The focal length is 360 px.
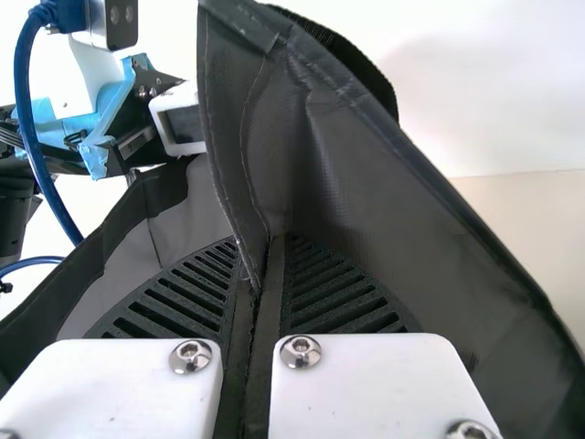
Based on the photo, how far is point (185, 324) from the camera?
0.257 feet

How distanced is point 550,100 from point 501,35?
7.8 cm

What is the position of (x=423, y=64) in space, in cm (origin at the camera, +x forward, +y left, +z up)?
(32.4, -11.8, 14.0)

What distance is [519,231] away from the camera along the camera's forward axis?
366 millimetres

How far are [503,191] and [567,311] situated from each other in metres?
0.15

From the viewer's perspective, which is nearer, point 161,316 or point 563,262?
point 161,316

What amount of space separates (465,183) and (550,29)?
221mm

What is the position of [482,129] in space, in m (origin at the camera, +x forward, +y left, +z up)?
(0.365, -0.194, 0.092)

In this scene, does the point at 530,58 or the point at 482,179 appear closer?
the point at 530,58

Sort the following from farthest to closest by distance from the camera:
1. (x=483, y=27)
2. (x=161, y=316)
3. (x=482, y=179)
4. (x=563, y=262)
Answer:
(x=482, y=179) → (x=563, y=262) → (x=483, y=27) → (x=161, y=316)

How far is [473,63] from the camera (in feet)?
0.98

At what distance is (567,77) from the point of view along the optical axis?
0.28 metres

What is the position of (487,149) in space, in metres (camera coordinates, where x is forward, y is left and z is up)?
(0.389, -0.212, 0.076)

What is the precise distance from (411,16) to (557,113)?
6.02 inches

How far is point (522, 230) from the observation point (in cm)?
36.5

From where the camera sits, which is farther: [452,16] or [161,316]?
[452,16]

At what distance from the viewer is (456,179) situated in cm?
46.2

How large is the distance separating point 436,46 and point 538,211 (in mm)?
199

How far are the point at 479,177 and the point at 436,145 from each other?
7.0 cm

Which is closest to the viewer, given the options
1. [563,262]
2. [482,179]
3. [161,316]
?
[161,316]

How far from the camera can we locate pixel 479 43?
28.2 cm

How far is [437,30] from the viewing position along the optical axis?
28.9 centimetres

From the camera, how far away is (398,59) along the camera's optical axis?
33.2cm
